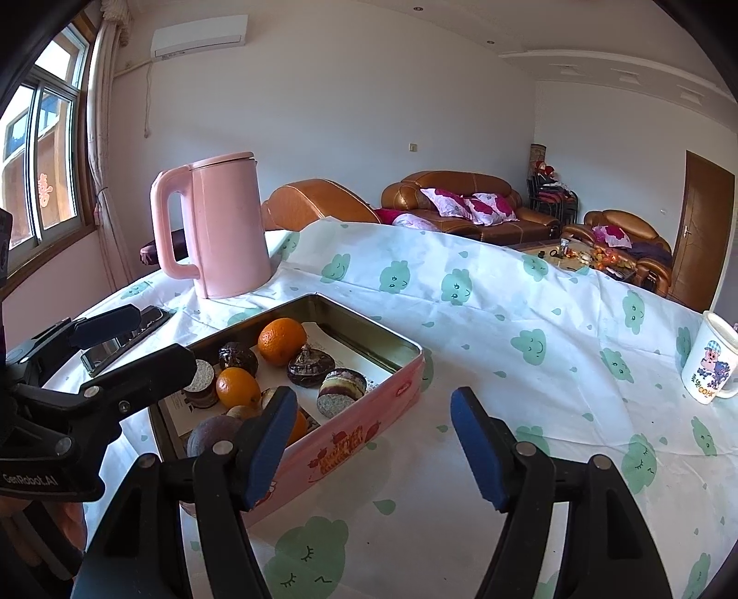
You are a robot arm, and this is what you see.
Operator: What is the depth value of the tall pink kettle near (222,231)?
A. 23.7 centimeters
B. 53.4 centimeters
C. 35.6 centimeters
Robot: C.
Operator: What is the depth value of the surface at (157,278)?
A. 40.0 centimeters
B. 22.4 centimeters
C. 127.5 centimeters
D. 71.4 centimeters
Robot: A.
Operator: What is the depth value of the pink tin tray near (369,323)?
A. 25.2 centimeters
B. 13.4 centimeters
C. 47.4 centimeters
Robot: A.
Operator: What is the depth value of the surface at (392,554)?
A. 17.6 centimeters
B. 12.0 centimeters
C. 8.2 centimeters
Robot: B.
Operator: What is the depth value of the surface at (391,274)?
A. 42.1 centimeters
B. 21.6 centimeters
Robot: A.
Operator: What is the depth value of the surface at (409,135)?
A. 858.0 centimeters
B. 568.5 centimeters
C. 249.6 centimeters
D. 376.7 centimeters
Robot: C.
